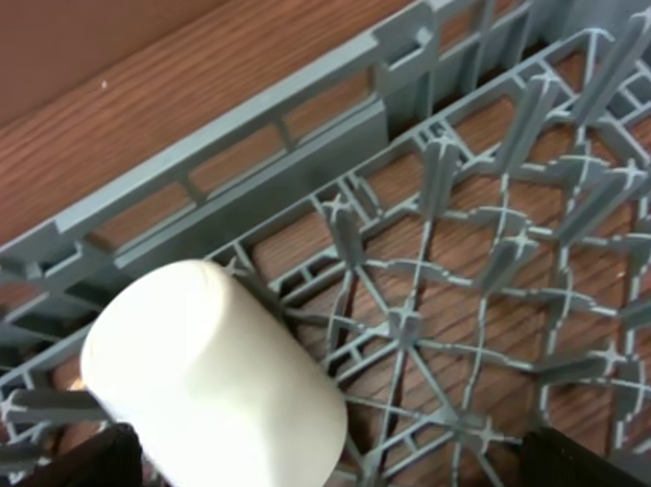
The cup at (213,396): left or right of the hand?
left
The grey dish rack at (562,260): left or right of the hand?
right
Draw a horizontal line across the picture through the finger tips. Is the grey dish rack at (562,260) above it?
yes
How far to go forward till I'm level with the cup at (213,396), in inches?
roughly 2 in
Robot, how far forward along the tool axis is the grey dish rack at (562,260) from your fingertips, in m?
roughly 0.17 m
